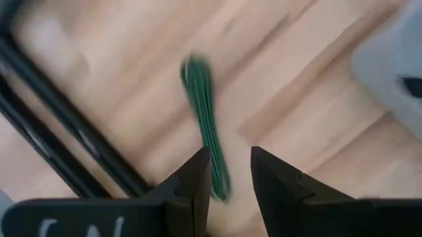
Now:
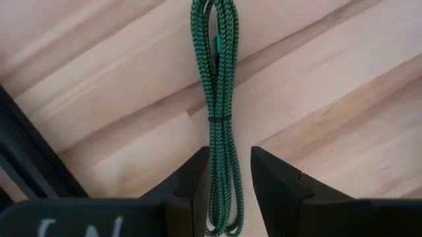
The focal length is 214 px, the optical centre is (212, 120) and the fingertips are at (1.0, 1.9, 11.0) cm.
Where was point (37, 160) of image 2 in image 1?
[116, 161]
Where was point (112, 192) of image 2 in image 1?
[159, 177]
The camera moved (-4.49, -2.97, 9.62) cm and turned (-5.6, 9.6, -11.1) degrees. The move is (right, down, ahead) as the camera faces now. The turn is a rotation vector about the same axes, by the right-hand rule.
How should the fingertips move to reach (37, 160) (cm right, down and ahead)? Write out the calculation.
Same point in image 1: (116, 161)
Lens distortion: small
Without the rotation = (116, 161) rotated by (5.6, -9.6, 11.1) degrees = (66, 118)
Shift in y = 118 - 160 = -42 px
Pixels from centre = 118 - 120 = -2 px
Depth = (focal length * move down - pixels from centre * move ahead) / shift = (214 * (-2.97) - (-2) * 9.62) / (-42) = (-635.58 - (-19.24)) / (-42) = -616.34 / (-42) = 14.7 cm
Right of the camera ≈ -12.2 cm
Down from the camera ≈ 2.8 cm
From the fingertips = (right, down, depth) - fingertips = (-12.2, 2.8, 14.7) - (1.0, 1.9, 11.0) = (-13.2, 0.9, 3.7) cm
Between the fingers? no
